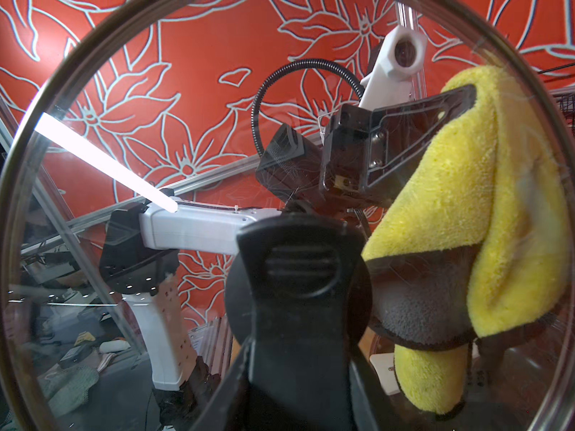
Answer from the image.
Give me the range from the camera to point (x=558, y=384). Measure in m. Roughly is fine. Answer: 0.11 meters, roughly.
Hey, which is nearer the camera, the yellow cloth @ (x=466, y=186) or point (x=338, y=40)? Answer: The yellow cloth @ (x=466, y=186), I think.
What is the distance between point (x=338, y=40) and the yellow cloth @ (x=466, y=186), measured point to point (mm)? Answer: I get 691 millimeters.
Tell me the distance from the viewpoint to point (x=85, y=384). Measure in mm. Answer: 707 millimeters from the camera.
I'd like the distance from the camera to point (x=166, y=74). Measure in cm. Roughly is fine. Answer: 62 centimeters or so.
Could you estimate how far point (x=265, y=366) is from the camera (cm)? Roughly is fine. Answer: Its depth is about 7 centimeters.
